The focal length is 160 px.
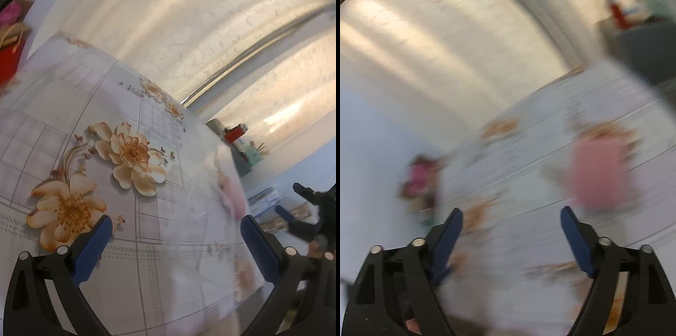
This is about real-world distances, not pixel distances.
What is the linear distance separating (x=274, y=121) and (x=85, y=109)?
149.5 cm

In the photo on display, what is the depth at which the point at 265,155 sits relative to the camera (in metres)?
1.20

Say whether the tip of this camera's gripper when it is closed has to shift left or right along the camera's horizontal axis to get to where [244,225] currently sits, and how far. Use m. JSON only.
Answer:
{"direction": "right", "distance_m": 0.048}

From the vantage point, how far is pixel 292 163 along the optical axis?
1.08 metres

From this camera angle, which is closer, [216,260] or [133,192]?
[133,192]

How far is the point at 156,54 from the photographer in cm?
73.0

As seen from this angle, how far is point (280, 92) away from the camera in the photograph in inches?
35.87

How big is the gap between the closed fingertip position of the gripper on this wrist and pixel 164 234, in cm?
6.2

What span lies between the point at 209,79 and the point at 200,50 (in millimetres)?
213

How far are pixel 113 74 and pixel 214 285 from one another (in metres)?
0.44

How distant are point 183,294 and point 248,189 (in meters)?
1.40

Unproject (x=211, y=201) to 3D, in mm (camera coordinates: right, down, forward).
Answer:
(85, 66, 299)

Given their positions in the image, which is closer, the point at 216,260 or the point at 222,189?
the point at 216,260

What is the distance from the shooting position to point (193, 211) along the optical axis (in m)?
0.24

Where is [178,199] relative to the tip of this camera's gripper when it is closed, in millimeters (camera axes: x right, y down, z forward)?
(9, 6, 102)

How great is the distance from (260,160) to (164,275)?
53.28 inches

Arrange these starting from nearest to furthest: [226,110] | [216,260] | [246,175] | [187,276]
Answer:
[187,276]
[216,260]
[226,110]
[246,175]

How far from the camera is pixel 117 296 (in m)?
0.10

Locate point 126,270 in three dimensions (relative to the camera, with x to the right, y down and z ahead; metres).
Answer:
(-0.039, 0.093, 0.121)

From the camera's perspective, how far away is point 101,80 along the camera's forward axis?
25.3 centimetres

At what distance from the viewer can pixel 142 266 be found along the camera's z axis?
134mm

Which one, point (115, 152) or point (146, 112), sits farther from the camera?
point (146, 112)

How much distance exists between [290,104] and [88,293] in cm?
157.6

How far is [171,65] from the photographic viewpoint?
0.80 meters

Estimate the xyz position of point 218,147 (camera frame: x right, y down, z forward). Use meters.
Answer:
(0.167, -0.069, 0.510)

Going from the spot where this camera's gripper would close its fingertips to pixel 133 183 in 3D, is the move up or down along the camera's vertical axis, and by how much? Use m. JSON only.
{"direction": "up", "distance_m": 0.022}

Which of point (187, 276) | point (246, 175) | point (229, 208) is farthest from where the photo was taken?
point (246, 175)
